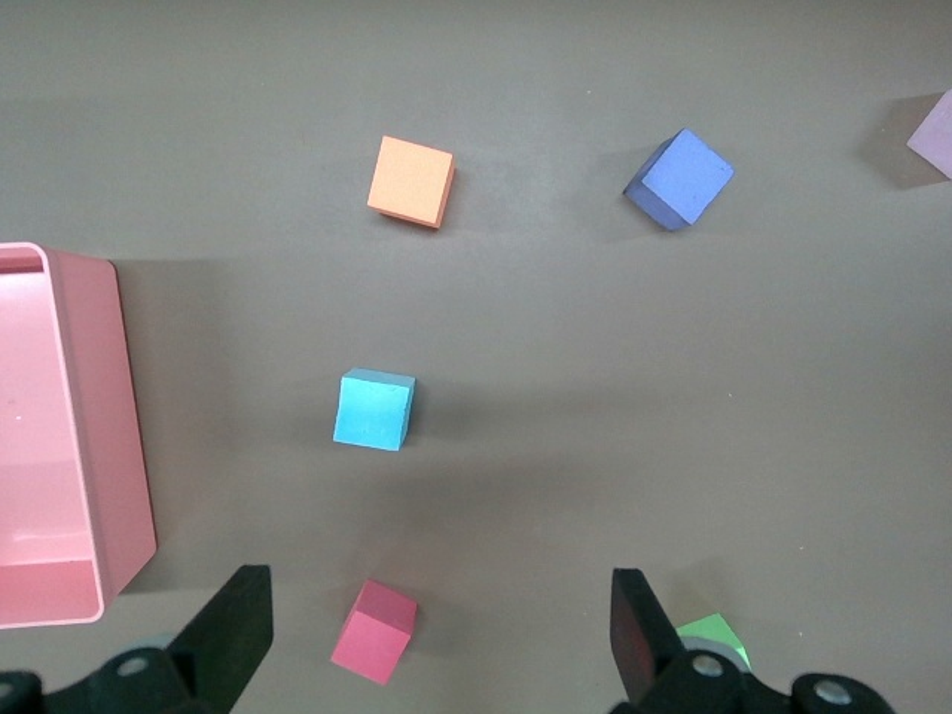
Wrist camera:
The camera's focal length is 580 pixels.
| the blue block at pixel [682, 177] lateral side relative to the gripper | right |
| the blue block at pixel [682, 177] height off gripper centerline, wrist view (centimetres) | 19.1 up |
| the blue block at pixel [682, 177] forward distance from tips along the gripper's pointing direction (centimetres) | 34.4 |
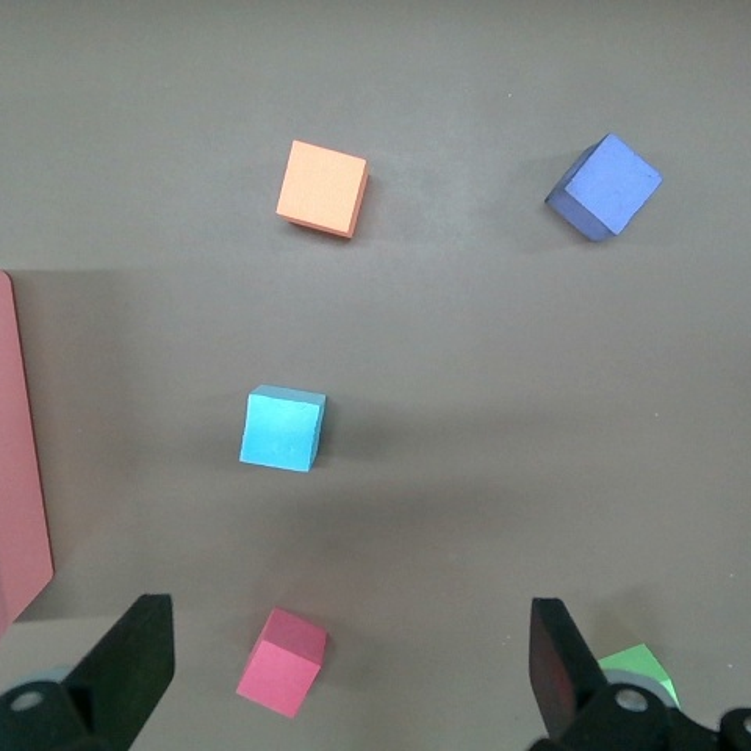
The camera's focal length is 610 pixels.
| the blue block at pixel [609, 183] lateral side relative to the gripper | right |
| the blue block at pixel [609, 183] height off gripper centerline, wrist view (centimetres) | 19.4 up |
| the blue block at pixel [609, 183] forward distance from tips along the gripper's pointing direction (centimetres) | 34.4 |
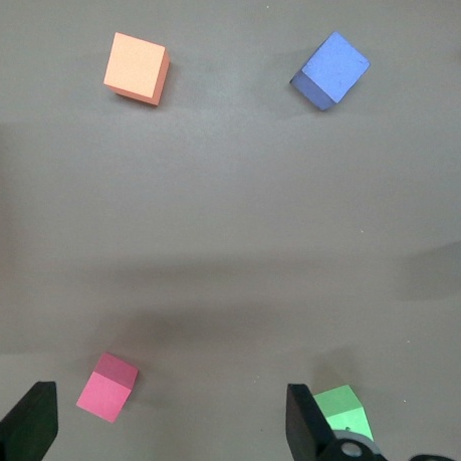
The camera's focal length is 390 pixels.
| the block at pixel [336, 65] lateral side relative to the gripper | right |
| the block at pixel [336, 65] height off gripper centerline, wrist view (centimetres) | 24.7 up |
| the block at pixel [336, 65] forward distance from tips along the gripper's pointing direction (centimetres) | 31.2 |
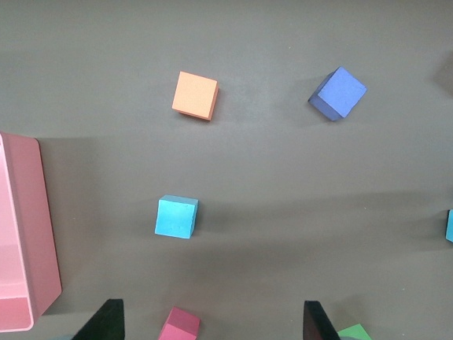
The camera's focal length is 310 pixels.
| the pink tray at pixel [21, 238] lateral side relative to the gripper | left |
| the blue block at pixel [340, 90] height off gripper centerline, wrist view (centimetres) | 19.6 up |
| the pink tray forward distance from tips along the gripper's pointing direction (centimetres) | 30.8 |
